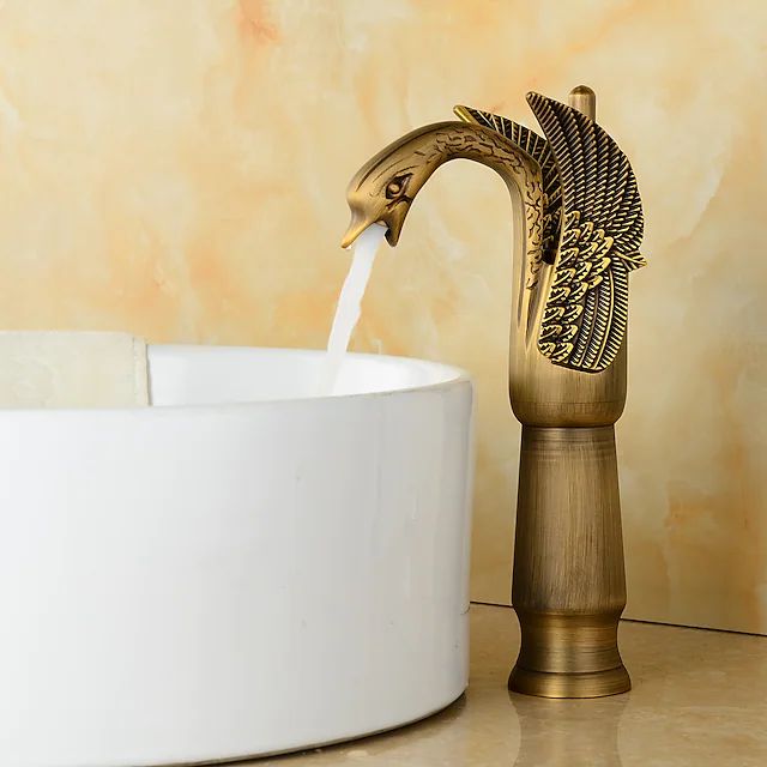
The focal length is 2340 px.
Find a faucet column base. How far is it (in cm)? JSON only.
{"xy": [568, 565], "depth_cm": 119.3}
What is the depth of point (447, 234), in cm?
147.5
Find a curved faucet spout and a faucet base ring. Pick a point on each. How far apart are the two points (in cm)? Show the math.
Curved faucet spout: pixel (418, 164), depth ≈ 116.5 cm
Faucet base ring: pixel (569, 683), depth ≈ 120.2 cm
Offset in the image plane ≈ 27.4 cm
Depth offset = 120.2 − 116.5 = 3.7 cm
Total distance = √(offset in the image plane² + depth offset²) = √(27.4² + 3.7²) = 27.6 cm
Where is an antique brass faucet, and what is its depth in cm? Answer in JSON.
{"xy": [549, 364], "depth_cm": 118.0}
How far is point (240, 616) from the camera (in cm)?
107.5
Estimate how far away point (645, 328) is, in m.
1.389
